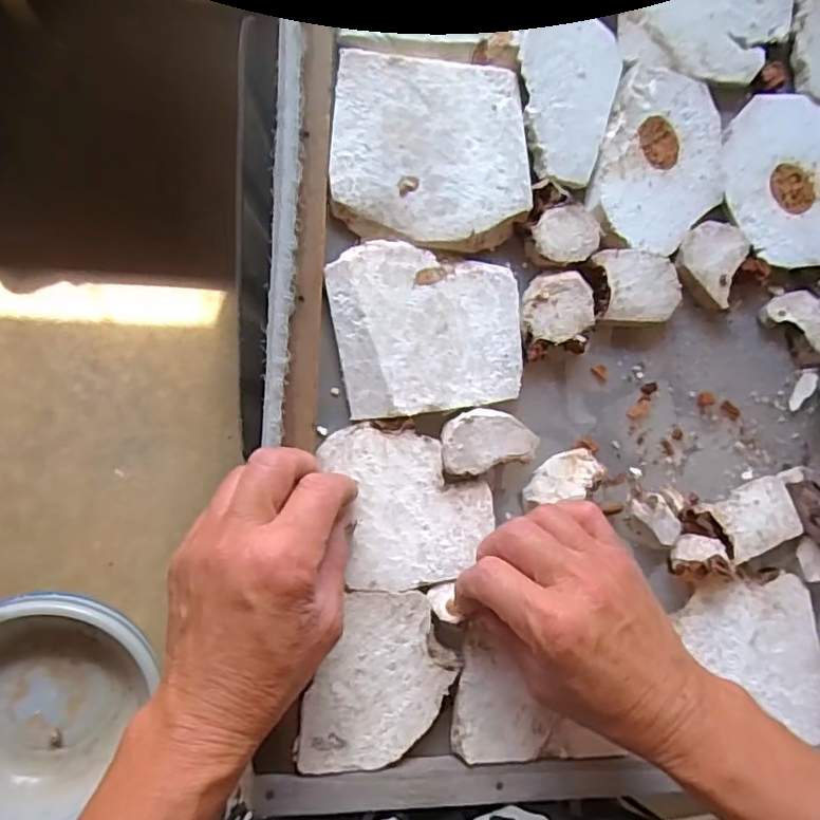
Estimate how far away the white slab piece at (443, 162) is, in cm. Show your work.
Edges: (430, 58), (430, 248)
Actual size ~ 10.5 cm
Size in the image = 248 - 58 = 190 px
Focal length ~ 640 px
Depth = focal length * actual size / size in the image = 640 * 10.5 / 190 = 35.4 cm
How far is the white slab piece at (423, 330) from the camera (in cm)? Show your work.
Edges: (333, 330), (519, 330)
Actual size ~ 10.3 cm
Size in the image = 519 - 333 = 186 px
Depth = focal length * actual size / size in the image = 640 * 10.3 / 186 = 35.4 cm
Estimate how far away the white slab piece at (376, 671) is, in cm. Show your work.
Edges: (417, 590), (340, 773)
Actual size ~ 10.4 cm
Size in the image = sqrt((417 - 340)**2 + (773 - 590)**2) = 199 px
Depth = focal length * actual size / size in the image = 640 * 10.4 / 199 = 33.4 cm
